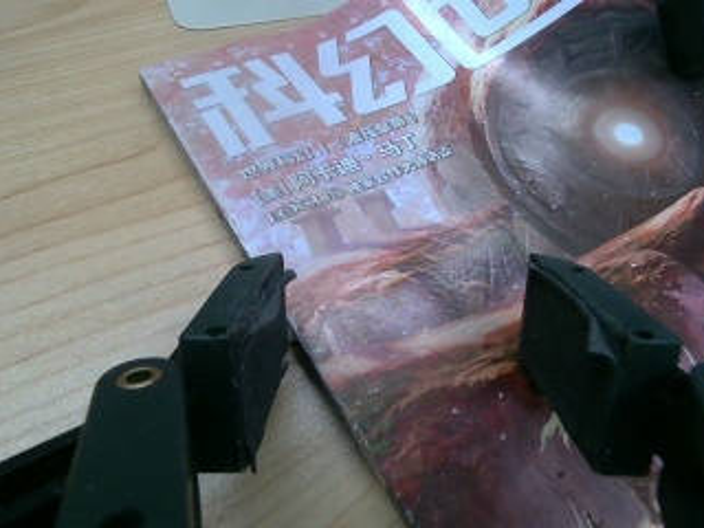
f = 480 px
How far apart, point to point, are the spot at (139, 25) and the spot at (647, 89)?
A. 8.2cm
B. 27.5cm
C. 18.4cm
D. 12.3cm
C

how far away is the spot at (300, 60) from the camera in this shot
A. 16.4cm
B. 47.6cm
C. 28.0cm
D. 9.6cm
A

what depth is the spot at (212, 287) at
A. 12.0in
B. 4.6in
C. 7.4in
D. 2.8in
B

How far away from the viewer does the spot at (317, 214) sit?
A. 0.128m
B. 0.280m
A

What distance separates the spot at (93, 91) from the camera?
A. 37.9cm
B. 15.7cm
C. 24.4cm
B

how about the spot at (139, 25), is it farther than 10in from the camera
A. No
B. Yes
A

